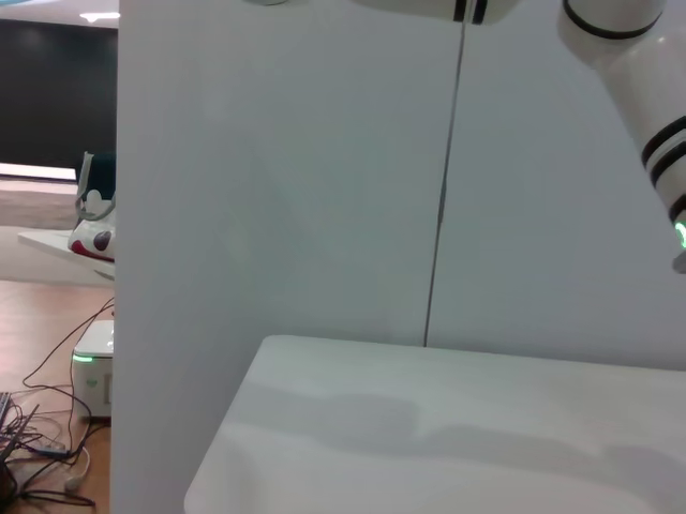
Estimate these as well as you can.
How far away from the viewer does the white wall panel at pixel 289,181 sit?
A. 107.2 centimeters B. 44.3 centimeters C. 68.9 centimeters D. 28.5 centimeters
C. 68.9 centimeters
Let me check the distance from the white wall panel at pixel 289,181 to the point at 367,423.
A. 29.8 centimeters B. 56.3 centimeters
A. 29.8 centimeters
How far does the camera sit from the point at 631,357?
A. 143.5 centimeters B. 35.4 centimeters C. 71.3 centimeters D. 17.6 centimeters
C. 71.3 centimeters
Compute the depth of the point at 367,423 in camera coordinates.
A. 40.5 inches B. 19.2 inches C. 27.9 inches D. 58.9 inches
B. 19.2 inches
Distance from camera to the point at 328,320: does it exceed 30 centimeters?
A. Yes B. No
A. Yes
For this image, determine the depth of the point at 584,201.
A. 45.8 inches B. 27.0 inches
B. 27.0 inches
